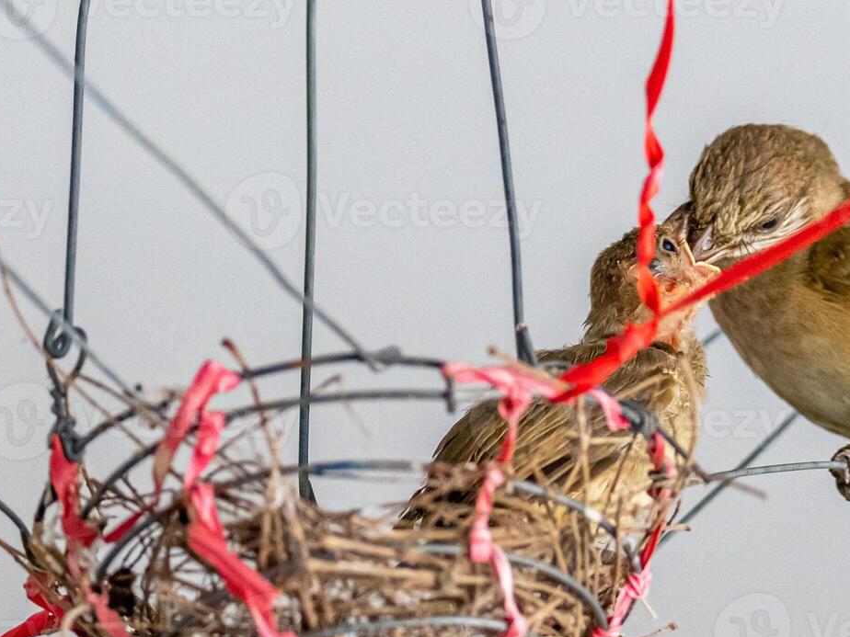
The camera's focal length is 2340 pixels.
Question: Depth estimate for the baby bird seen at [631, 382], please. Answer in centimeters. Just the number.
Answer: 44.7

